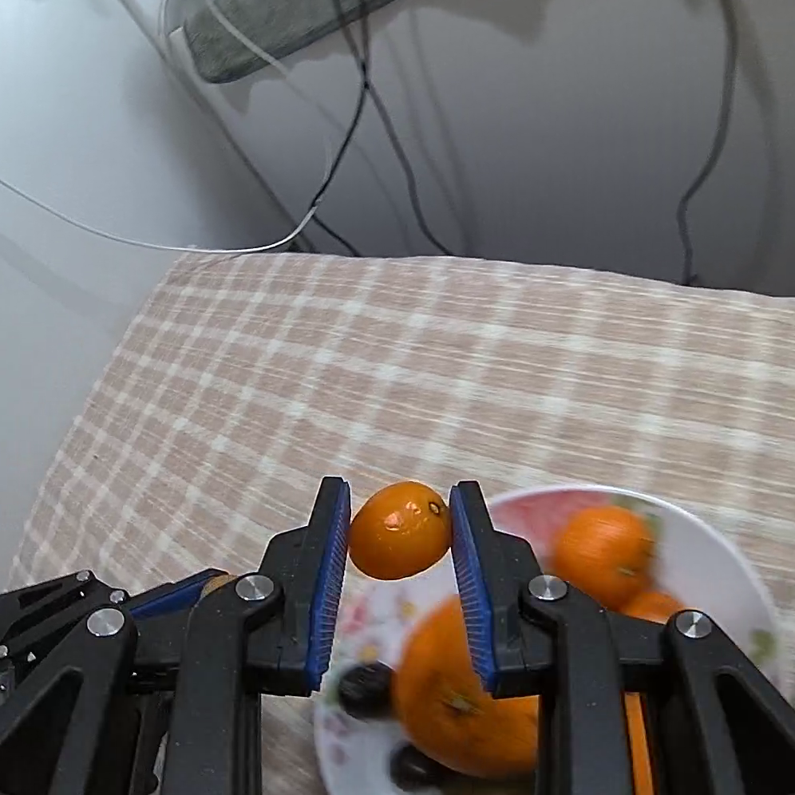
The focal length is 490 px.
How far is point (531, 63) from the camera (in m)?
0.295
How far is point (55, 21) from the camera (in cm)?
29.3
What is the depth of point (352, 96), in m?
0.392
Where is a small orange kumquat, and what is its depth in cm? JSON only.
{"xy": [401, 528], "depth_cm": 11.5}
